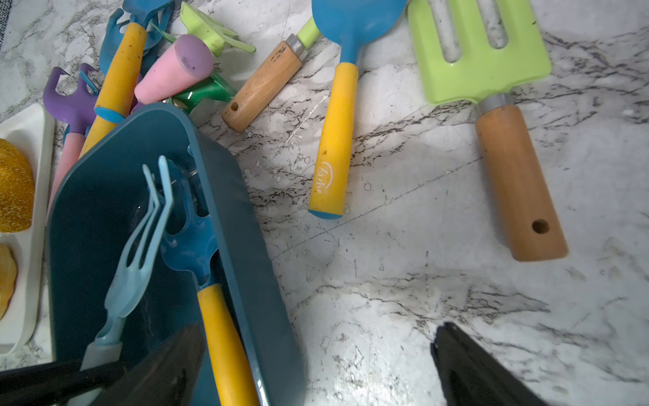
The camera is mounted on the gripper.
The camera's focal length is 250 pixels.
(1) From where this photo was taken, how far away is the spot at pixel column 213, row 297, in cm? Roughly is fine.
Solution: 19
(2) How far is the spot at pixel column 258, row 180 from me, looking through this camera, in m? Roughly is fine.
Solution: 0.22
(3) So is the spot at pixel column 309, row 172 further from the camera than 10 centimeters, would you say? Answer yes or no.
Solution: yes
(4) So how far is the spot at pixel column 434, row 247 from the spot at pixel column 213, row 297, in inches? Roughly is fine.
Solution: 7
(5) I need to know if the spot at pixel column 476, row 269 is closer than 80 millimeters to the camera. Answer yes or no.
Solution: no
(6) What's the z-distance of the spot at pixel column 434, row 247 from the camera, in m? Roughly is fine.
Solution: 0.16
